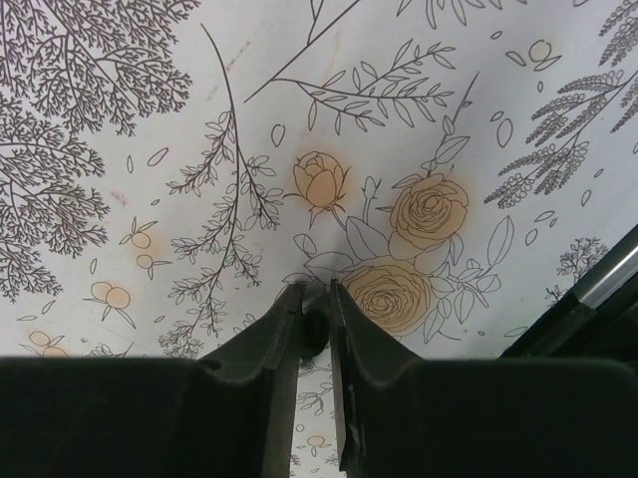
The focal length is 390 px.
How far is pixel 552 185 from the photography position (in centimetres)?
13.1

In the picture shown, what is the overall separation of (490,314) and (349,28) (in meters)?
0.120

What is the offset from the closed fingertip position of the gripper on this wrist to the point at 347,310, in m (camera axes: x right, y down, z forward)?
(0.009, 0.000, -0.036)

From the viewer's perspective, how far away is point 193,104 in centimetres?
11.5

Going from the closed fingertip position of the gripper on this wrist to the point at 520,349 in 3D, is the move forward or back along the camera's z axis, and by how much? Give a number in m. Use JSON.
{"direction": "forward", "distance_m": 0.025}

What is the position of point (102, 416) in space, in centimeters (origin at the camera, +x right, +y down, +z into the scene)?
(-1.8, 1.4, 3.1)

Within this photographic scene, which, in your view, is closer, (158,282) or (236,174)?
(236,174)

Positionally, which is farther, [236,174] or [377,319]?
[377,319]

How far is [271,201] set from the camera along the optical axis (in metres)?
0.132

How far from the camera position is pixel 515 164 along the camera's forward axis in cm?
12.7

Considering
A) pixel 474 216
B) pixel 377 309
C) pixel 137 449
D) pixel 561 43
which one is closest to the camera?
pixel 137 449

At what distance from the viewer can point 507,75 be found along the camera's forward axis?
0.370 feet

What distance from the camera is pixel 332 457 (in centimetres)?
21.1

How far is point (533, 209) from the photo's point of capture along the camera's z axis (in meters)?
0.135

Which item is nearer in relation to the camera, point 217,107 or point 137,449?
point 137,449

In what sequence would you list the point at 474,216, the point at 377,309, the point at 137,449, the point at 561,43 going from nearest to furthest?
1. the point at 137,449
2. the point at 561,43
3. the point at 474,216
4. the point at 377,309

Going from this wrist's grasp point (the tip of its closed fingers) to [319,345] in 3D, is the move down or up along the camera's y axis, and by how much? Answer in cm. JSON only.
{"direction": "down", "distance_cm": 2.4}

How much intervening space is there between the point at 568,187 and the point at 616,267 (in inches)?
1.91

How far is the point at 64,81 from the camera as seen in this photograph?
4.39 inches

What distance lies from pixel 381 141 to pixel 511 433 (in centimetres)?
10.3

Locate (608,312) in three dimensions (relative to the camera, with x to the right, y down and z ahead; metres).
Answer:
(0.121, 0.029, 0.162)

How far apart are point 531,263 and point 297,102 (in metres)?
0.105

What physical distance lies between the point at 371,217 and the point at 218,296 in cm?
6.6

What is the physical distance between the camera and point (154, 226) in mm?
136

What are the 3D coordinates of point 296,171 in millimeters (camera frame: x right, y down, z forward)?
(-7, -23, 127)

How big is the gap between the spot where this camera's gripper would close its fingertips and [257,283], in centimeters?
2.2

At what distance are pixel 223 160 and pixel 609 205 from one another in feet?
0.435
